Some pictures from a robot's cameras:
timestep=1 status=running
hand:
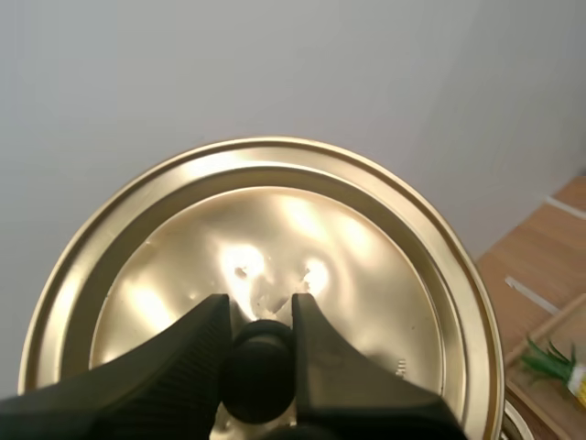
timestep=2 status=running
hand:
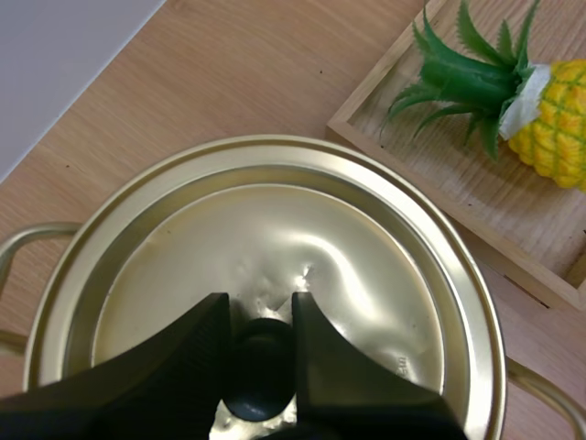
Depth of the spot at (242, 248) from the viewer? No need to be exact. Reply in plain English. The distance from the camera to the spot at (242, 248) is 14 centimetres.
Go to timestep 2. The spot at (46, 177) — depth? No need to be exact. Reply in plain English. The depth at the spot at (46, 177) is 22 centimetres.
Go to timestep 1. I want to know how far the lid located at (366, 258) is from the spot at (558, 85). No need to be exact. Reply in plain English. Measured in 3D, the distance from the lid located at (366, 258) to the spot at (558, 85) is 52 centimetres.
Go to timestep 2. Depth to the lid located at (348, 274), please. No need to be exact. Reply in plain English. The lid located at (348, 274) appears at a camera distance of 14 centimetres.
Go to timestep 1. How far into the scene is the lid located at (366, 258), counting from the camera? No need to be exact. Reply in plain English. The lid located at (366, 258) has a depth from the camera of 14 centimetres.
